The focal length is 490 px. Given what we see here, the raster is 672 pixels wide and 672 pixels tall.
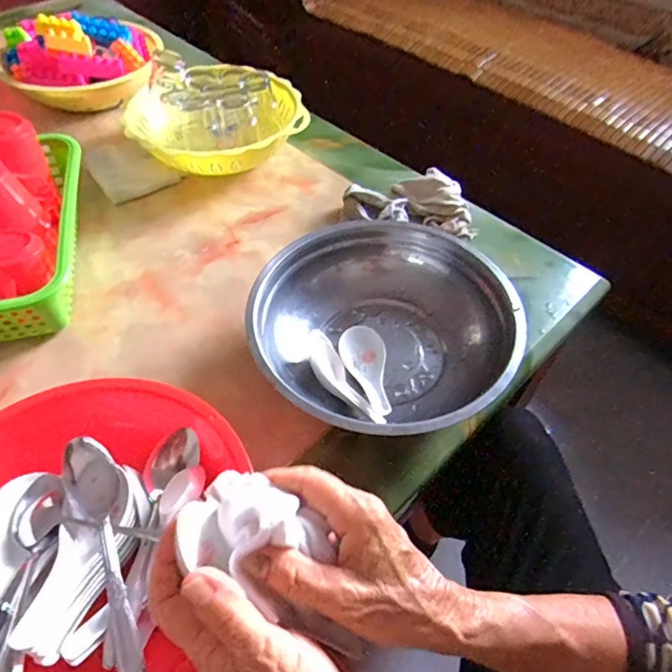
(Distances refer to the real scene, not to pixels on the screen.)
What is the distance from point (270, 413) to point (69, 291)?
267mm

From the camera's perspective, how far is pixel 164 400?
1.355 ft

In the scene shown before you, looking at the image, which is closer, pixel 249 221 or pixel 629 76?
pixel 249 221

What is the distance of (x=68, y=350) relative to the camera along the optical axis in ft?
1.739

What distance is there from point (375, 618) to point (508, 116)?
1.088 metres

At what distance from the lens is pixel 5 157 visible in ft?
1.755

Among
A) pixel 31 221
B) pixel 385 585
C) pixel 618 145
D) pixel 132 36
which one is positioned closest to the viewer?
pixel 385 585

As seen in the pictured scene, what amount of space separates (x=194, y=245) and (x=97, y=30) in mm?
467

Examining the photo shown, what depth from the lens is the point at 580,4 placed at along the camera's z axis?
130.3 centimetres

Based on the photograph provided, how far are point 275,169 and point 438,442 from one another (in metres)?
0.464

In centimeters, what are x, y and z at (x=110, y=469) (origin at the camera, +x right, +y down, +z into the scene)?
(-16.9, 10.1, 37.2)

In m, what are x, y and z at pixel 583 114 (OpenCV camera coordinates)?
(0.477, -0.425, 0.950)

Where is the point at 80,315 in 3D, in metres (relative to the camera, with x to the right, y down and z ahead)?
(-0.283, -0.022, 0.559)

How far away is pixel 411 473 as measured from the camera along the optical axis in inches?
18.38

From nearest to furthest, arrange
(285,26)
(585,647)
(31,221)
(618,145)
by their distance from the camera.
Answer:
(585,647)
(31,221)
(618,145)
(285,26)

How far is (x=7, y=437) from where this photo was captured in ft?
1.340

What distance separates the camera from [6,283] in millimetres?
503

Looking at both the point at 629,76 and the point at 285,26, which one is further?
the point at 285,26

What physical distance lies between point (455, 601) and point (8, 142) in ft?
1.985

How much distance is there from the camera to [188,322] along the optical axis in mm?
553

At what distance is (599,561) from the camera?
493 mm

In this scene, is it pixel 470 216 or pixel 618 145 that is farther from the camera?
pixel 618 145

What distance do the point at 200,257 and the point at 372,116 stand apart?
3.200 feet
